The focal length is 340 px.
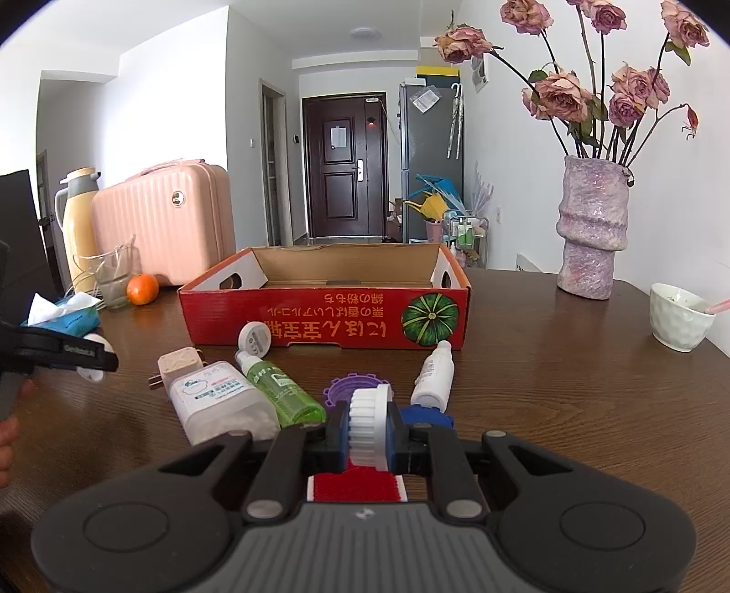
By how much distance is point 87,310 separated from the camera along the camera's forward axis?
41.8cm

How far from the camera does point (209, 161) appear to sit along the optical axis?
243.6cm

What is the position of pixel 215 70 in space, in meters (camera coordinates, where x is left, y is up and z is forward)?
(1.289, 2.220, 2.052)

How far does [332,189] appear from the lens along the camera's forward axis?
15.005ft

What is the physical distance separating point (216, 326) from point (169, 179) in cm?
34.3

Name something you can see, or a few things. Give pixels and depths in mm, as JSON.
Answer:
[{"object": "red box", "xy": [324, 319], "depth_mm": 354}]

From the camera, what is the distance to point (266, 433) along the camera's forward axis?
228 millimetres

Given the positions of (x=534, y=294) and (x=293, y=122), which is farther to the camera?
(x=293, y=122)

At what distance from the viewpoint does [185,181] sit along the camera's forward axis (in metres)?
0.498

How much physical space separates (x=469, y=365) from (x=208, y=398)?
24.5cm

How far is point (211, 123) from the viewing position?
7.482 feet

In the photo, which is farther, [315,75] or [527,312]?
[315,75]

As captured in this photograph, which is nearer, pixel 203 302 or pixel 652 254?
pixel 203 302

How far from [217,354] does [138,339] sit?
16.0cm

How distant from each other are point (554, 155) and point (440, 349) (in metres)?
1.112

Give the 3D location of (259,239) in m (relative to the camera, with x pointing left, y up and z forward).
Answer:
(1.112, 0.948, 3.343)

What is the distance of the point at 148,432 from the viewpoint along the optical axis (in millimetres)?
244

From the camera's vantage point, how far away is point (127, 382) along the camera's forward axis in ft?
1.020
